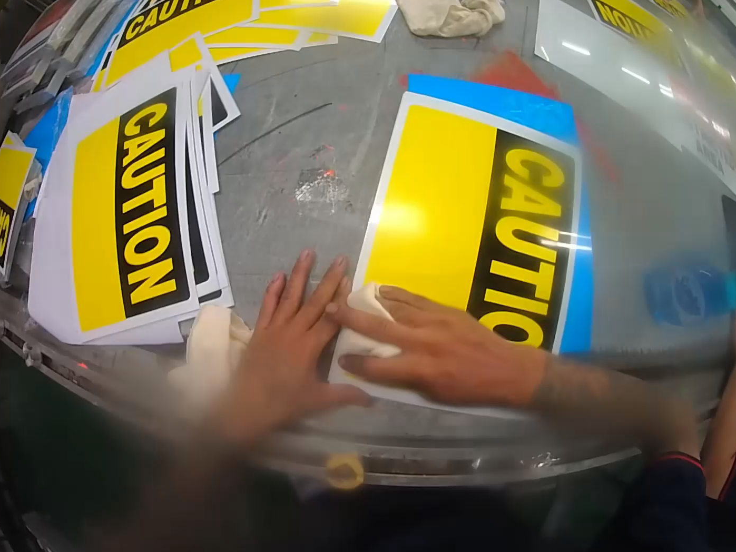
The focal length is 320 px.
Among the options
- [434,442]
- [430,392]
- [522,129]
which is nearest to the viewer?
[430,392]

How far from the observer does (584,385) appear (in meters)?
0.248

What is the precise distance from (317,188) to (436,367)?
0.231 meters

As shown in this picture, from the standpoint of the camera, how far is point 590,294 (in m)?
0.332

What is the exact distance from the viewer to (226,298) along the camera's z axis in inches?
13.37

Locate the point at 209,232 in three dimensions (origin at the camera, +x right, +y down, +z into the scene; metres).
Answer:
(-0.188, -0.050, 0.350)

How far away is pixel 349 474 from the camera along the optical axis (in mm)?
272

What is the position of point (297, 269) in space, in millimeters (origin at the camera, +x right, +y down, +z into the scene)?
(-74, -7, 334)

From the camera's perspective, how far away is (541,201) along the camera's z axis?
0.338 meters

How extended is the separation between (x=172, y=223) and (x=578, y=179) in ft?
1.707

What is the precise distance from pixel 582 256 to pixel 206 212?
46.0 centimetres

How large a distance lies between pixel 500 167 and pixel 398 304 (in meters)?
0.203

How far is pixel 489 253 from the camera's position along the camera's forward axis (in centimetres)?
33.5

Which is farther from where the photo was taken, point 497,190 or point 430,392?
point 497,190

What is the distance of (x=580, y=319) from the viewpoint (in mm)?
329

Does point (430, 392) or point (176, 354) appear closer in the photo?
point (430, 392)

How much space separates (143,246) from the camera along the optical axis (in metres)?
0.345

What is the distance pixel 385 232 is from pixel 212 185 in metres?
0.219

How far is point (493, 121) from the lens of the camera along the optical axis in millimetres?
351

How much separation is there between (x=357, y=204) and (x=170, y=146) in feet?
0.906

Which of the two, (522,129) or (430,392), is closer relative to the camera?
(430,392)

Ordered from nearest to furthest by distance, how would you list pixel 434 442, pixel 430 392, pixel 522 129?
pixel 430 392, pixel 434 442, pixel 522 129

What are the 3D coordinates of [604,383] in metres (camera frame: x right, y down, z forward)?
(0.231, 0.109, 0.244)
